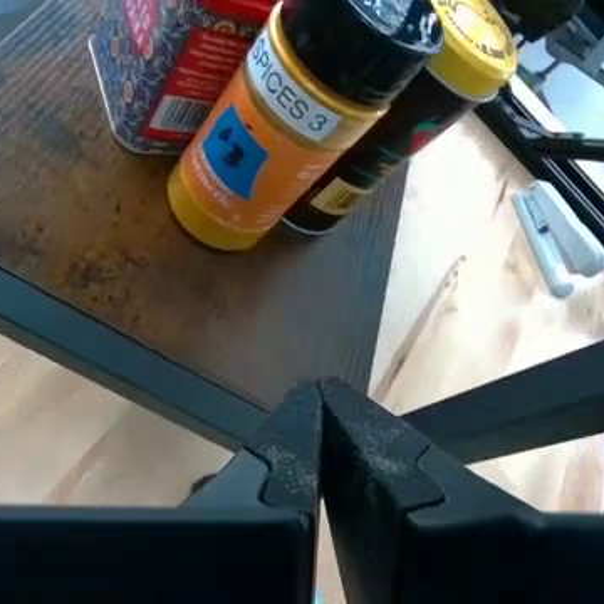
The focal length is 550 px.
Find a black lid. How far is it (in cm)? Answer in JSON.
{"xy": [363, 42], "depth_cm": 15.0}
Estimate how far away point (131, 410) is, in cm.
30.0
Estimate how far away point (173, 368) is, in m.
0.198
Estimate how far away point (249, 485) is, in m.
0.063
